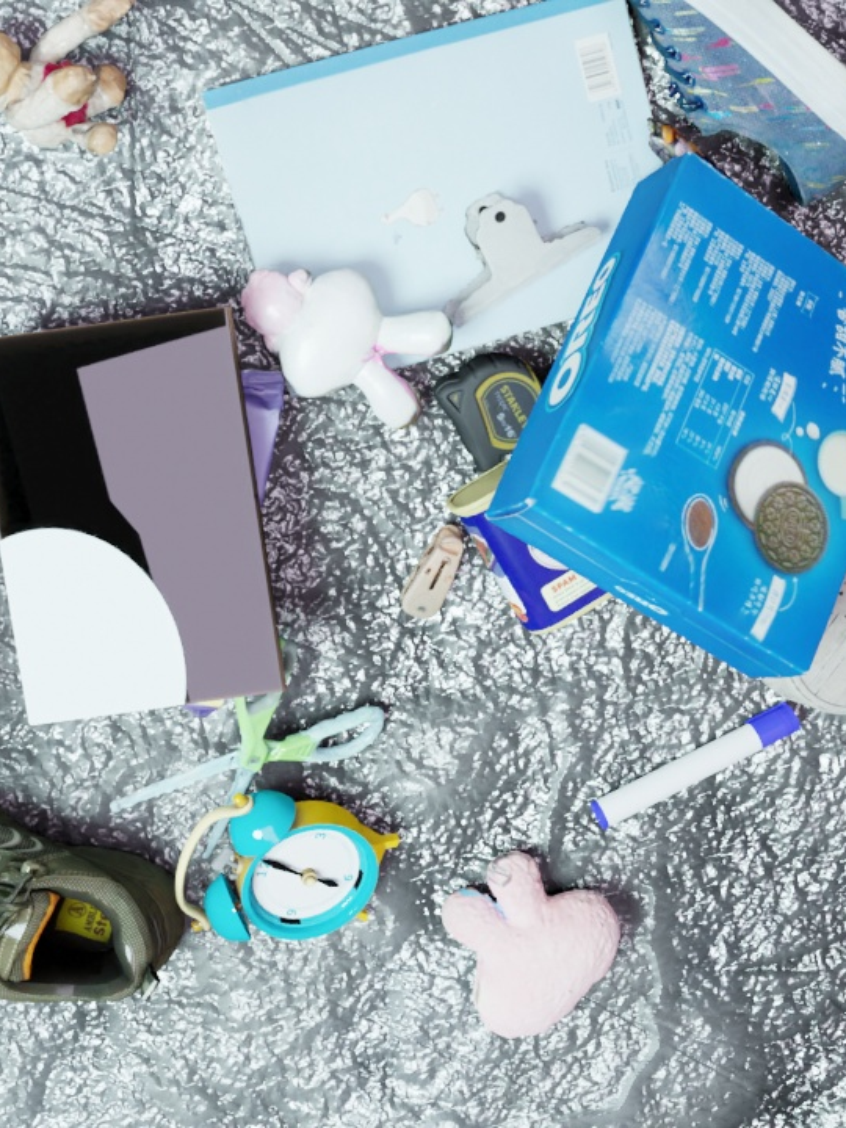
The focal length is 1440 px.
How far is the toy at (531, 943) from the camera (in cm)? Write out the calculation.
Endpoints: (474, 1003), (609, 900)
Physical size ≈ 10.6 cm
Size in the image = √((609 - 474)² + (1003 - 900)²) = 170 px
Depth = focal length × physical size / size in the image = 1440 × 10.6 / 170 = 89.8 cm
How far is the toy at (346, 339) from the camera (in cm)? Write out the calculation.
Endpoints: (255, 270), (440, 353)
Physical size ≈ 11.5 cm
Size in the image = √((440 - 255)² + (353 - 270)²) = 203 px
Depth = focal length × physical size / size in the image = 1440 × 11.5 / 203 = 81.6 cm
